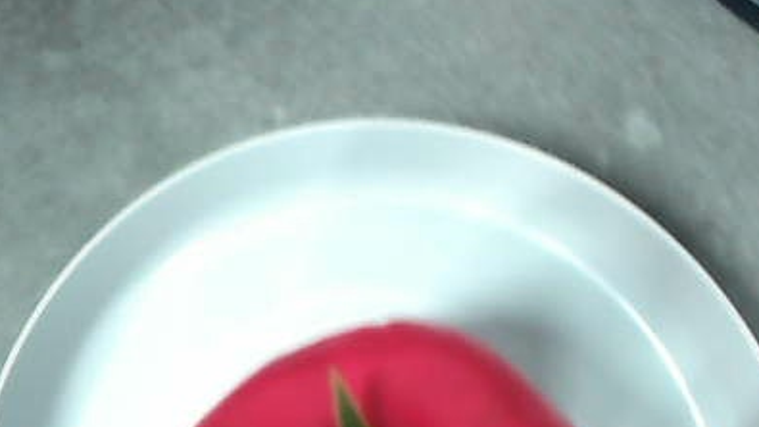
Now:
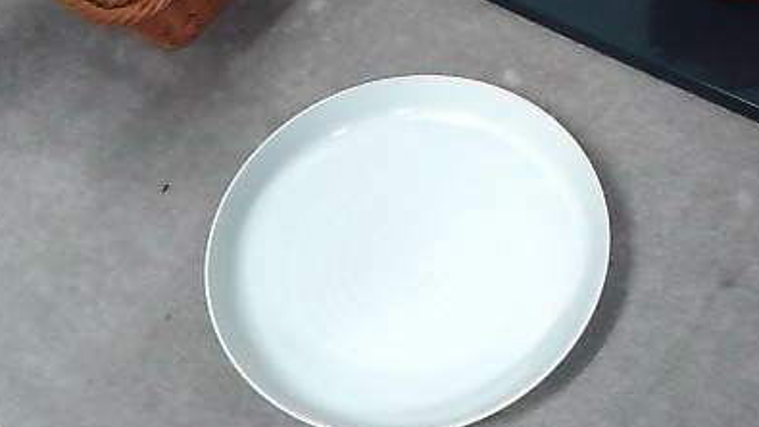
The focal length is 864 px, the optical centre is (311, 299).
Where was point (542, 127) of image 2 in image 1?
[702, 303]
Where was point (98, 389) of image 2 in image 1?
out of view
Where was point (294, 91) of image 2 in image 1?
[195, 78]
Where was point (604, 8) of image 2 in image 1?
out of view
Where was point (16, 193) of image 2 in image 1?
out of view
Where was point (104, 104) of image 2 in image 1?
out of view
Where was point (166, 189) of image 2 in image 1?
out of view
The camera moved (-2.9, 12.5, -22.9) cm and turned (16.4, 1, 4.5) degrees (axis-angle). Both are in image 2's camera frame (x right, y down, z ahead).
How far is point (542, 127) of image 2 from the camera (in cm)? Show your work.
Same point in image 1: (702, 303)
Lens distortion: small
With the camera's turn undone = (702, 303) rotated by (-16.4, -1, -4.5) degrees = (707, 524)
Disparity in y = 524 − 127 = 397 px
Pixels from centre = 524 − 299 = 225 px
Depth = (focal length × move down − pixels from centre × move ahead) ÷ disparity = (864 × 12.5 − 225 × (-22.9)) ÷ 397 = (10800 − (-5152.5)) ÷ 397 = 15952.5 ÷ 397 = 40.2 cm
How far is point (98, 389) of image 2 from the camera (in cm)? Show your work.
Same point in image 1: out of view, so can't triangulate
Depth ≈ 42.5 cm
